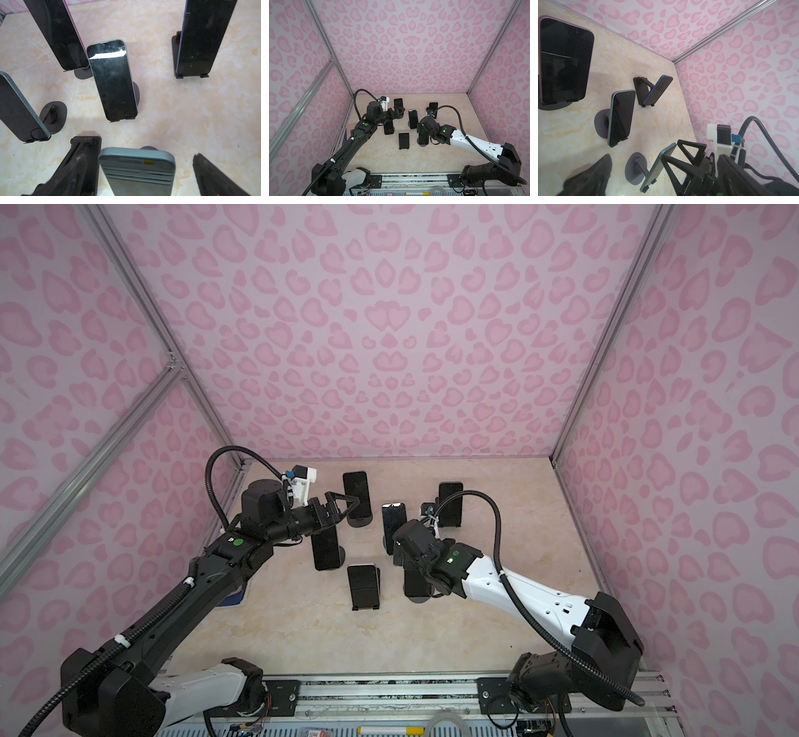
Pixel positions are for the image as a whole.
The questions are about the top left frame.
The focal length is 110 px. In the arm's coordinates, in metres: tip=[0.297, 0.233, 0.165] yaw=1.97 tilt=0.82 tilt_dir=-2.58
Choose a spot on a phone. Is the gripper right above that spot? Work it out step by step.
Phone: pixel (136, 171)
Where the gripper would land: (137, 160)
Gap right in the image ~ -0.003 m
Gap up in the image ~ -0.011 m
Image right, in the arm's axes = (cos(yaw), sin(yaw)) = (cos(1.97), sin(1.97)) = (-0.389, 0.921)
Image up, in the arm's axes = (-sin(yaw), cos(yaw)) = (-0.921, -0.389)
Move = gap right * image right + gap up * image up = -0.003 * (-0.389, 0.921) + (-0.011) * (-0.921, -0.389) = (0.011, 0.002) m
Goal = tip + move = (0.297, 0.233) + (0.011, 0.002) = (0.308, 0.235) m
Length of the move = sqrt(0.011**2 + 0.002**2) = 0.011 m
Lined up (within 0.02 m)? 0.011 < 0.02, so yes
